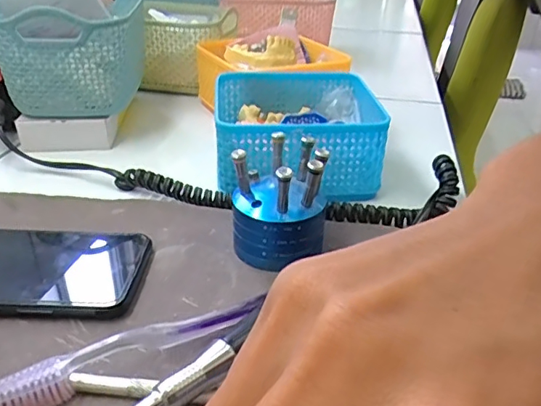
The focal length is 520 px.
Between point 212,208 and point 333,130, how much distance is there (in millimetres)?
103

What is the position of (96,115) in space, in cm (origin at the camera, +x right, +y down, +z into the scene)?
(-15.1, -7.6, 45.9)

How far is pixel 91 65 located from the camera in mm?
434

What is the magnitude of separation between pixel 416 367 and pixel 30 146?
1.498 ft

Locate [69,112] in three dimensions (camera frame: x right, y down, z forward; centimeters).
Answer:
(-17.3, -7.8, 45.5)

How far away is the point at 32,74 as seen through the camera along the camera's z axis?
1.425 ft

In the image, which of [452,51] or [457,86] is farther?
[452,51]

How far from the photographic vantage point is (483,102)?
903 millimetres

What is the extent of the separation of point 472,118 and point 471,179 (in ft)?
0.502

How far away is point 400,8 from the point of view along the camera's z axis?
7.466 ft

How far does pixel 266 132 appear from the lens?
1.203ft

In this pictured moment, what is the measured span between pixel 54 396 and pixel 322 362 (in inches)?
7.33

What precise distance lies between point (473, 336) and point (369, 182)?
316 millimetres

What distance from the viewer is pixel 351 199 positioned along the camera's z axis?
1.326ft

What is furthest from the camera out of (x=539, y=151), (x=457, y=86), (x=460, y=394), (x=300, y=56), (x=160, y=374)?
(x=457, y=86)

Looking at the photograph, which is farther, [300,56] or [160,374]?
[300,56]

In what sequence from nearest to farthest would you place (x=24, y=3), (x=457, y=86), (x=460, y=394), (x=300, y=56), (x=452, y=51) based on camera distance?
1. (x=460, y=394)
2. (x=24, y=3)
3. (x=300, y=56)
4. (x=457, y=86)
5. (x=452, y=51)

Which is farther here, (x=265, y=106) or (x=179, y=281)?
(x=265, y=106)

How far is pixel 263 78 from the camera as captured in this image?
473 millimetres

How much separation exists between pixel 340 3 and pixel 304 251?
1712mm

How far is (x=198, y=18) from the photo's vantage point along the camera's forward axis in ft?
2.204

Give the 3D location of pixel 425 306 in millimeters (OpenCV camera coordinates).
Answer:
(28, 19, 95)

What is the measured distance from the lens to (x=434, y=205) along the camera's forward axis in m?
0.371
